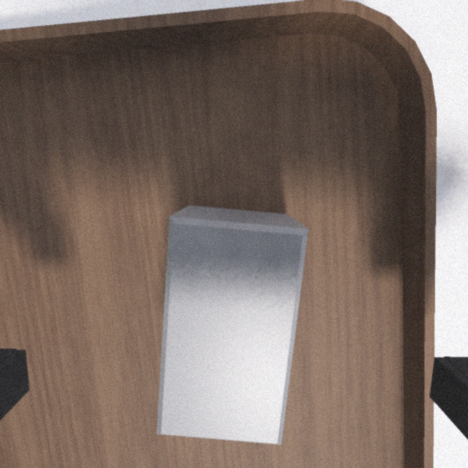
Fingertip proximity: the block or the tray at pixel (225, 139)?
block

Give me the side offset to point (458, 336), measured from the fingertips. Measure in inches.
right by 3.3

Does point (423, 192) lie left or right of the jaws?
right

